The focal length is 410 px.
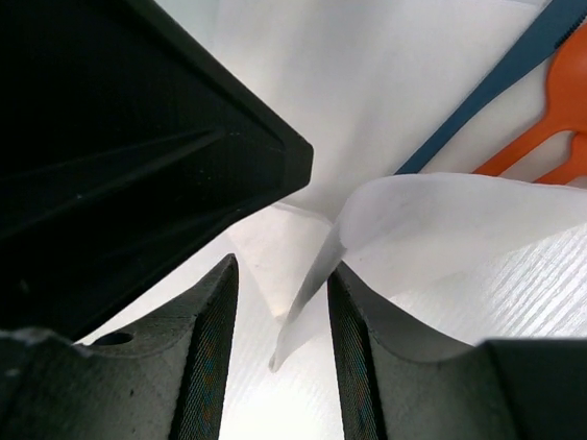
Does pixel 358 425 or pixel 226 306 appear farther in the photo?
pixel 226 306

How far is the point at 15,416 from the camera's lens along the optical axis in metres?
0.034

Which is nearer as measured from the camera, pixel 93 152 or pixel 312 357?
pixel 93 152

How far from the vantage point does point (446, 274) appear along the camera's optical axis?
0.618ft

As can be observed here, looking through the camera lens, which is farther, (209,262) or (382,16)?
(209,262)

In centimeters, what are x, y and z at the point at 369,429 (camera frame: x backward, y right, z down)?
(-7.3, 1.4, 3.7)

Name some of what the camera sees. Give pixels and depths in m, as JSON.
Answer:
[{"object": "knife", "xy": [507, 78], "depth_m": 0.165}]

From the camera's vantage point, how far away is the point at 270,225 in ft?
0.712

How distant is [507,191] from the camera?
6.55 inches

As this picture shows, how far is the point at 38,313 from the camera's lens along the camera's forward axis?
0.235ft

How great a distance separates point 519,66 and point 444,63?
0.095 ft

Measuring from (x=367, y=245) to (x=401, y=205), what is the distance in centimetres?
2.3

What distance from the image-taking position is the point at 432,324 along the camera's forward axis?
0.195 meters

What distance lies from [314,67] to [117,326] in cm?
20.9

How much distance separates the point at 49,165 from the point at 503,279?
178mm

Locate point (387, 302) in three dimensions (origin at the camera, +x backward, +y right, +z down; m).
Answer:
(-0.100, 0.023, 0.020)

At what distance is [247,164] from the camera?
0.096 m

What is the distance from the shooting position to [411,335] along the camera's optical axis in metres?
0.079
